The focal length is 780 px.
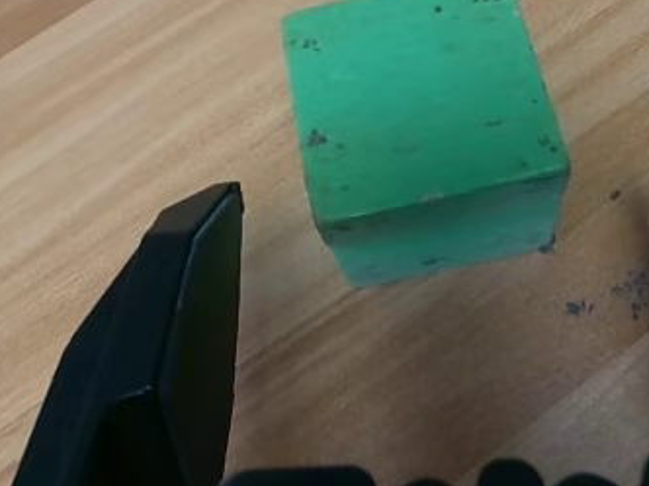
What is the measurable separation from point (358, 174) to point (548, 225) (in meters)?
0.038

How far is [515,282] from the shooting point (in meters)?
0.147

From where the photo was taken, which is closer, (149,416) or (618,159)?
(149,416)

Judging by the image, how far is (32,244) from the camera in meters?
0.168

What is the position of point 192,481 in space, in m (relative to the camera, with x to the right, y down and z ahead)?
(-0.014, 0.025, 0.087)

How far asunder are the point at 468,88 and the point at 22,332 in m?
0.103

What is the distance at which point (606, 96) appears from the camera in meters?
0.154

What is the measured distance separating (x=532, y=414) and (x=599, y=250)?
3.3 centimetres

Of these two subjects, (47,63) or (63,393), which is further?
(47,63)

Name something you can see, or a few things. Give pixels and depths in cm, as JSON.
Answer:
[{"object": "green block", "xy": [425, 145], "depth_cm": 11.7}]

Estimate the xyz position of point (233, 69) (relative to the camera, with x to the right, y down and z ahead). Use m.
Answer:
(-0.020, -0.039, 0.173)

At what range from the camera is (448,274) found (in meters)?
0.149

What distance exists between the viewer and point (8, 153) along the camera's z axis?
6.95 inches

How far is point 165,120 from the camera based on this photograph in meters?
0.172

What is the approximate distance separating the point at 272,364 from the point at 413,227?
1.73 inches

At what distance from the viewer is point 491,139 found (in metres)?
0.115

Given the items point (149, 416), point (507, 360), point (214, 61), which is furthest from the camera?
point (214, 61)

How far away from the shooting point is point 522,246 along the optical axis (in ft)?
0.472
